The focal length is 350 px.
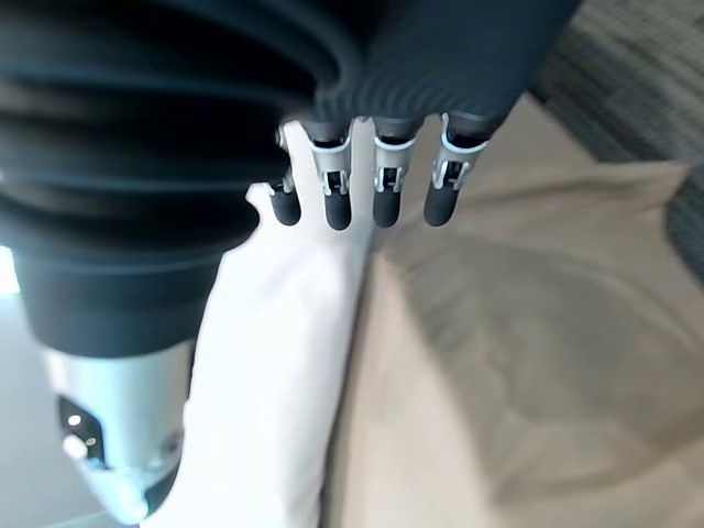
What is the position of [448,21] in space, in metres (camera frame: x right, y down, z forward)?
(0.019, -0.045, 0.060)

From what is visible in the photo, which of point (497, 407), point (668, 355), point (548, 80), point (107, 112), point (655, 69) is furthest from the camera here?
point (548, 80)

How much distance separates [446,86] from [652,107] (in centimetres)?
71.3

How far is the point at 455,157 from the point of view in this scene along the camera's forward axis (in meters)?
0.122

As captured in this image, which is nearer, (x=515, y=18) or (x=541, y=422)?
(x=515, y=18)

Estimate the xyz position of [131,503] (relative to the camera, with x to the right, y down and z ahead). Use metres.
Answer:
(-0.048, 0.052, 0.082)

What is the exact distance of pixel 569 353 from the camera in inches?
7.38

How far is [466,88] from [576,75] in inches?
30.34

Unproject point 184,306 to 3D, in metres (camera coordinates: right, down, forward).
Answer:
(-0.029, 0.005, 0.067)

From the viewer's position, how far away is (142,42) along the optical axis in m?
0.043

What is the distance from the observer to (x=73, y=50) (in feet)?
0.135

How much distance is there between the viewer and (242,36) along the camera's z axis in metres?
0.049

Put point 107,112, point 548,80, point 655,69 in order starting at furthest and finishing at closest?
point 548,80
point 655,69
point 107,112

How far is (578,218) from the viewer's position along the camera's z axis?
25.8 centimetres

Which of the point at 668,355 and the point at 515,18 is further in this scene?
the point at 668,355

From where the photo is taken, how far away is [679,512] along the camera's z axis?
0.152 m

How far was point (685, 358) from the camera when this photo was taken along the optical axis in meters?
0.225

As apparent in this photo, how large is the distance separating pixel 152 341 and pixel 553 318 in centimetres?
20.7

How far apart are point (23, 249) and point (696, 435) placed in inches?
11.54

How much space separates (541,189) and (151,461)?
0.982 feet

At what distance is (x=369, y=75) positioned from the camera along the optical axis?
2.61 inches

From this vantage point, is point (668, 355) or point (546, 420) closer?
point (546, 420)

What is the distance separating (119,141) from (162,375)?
0.046 m
